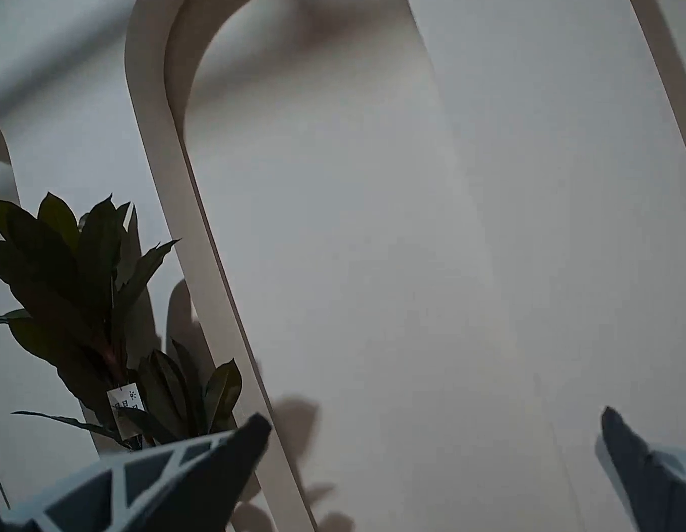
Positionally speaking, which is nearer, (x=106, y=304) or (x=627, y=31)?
(x=627, y=31)

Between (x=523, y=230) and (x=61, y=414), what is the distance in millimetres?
1661

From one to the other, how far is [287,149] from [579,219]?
2.802ft

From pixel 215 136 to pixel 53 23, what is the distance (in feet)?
2.055

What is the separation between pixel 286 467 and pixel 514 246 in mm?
941

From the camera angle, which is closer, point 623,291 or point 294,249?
point 623,291

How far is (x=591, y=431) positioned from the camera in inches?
42.09

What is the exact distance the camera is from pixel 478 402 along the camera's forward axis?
1.330m

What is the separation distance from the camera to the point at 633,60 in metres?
1.032

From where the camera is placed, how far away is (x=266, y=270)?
4.983 feet

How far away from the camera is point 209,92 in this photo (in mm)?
1567

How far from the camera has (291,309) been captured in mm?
1498

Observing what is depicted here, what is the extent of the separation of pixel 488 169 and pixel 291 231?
2.036 feet

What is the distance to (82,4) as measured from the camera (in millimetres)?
1466

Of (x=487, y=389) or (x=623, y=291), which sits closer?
(x=623, y=291)

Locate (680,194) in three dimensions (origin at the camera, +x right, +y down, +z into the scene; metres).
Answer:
(0.763, -0.175, 1.003)

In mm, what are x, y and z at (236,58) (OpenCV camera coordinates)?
(-333, -630, 1538)

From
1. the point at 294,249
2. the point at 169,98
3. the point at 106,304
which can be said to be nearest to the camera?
the point at 106,304

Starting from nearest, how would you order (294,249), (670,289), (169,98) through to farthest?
1. (670,289)
2. (294,249)
3. (169,98)

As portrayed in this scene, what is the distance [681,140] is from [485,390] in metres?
0.818

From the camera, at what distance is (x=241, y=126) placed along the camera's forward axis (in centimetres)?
153.4

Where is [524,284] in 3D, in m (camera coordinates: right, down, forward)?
(0.424, 0.040, 1.115)

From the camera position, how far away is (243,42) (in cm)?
153.1
